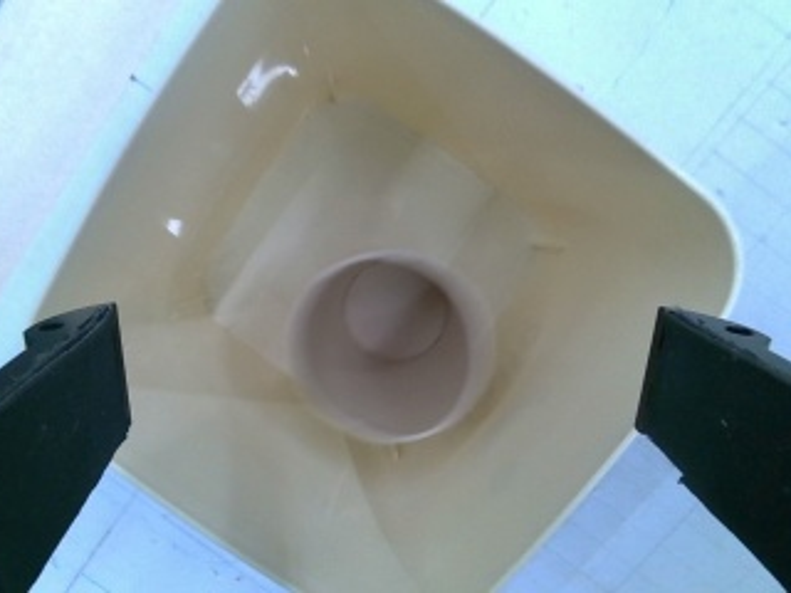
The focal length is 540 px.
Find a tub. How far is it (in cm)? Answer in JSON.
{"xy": [596, 223], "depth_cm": 20.4}
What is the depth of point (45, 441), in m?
0.071
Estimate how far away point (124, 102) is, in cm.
28.4
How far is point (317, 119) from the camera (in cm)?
27.3
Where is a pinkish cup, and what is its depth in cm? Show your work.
Pixel: (391, 344)
Endpoints: (290, 347), (493, 347)
Size in the image = 493 − 290 = 203 px
Real size ≈ 10.5 cm
Distance from the camera = focal length × real size ÷ size in the image = 540 × 10.5 ÷ 203 = 27.9 cm
